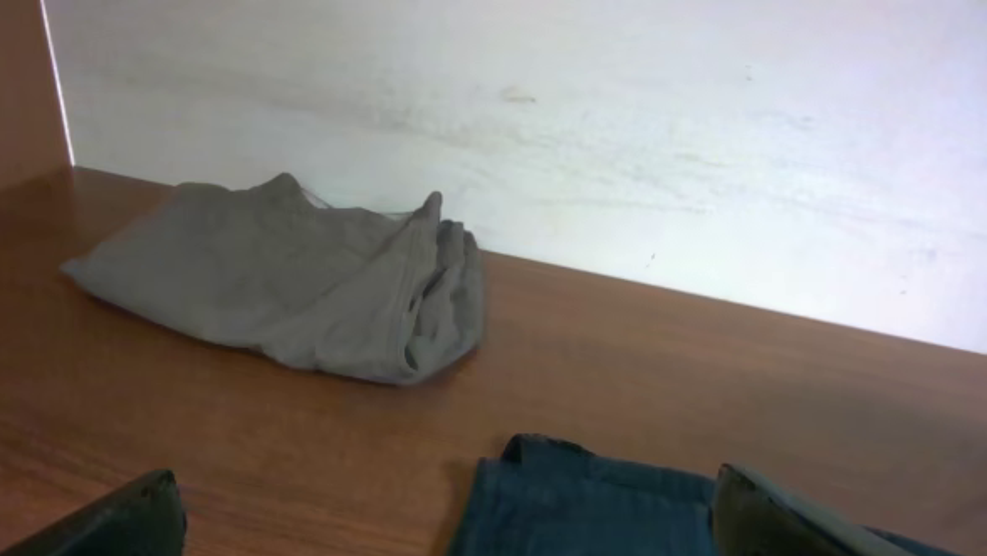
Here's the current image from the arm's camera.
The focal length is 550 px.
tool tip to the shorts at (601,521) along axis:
5.8 inches
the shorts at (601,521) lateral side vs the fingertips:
Right
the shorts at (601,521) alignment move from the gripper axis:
3.3 inches to the right and 6.7 inches down
